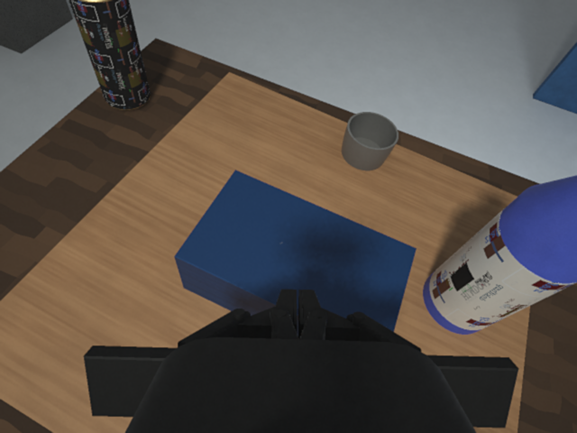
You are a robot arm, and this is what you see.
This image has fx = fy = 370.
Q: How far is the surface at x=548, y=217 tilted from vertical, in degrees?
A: Approx. 25°.
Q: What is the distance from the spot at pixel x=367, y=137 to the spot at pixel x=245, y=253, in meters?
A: Approx. 0.255 meters.
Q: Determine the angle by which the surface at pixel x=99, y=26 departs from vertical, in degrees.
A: Approx. 0°.
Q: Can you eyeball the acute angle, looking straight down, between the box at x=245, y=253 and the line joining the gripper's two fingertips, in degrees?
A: Approx. 22°.
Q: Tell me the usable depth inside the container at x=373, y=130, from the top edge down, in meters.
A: Approx. 0.038 meters.
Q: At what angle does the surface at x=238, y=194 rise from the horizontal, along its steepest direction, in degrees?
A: Approx. 0°.
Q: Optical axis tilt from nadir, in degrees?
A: Approx. 33°.
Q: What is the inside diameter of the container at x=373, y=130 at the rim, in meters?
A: Approx. 0.055 meters.
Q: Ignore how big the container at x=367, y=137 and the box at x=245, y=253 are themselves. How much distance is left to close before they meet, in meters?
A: Approx. 0.117 meters.
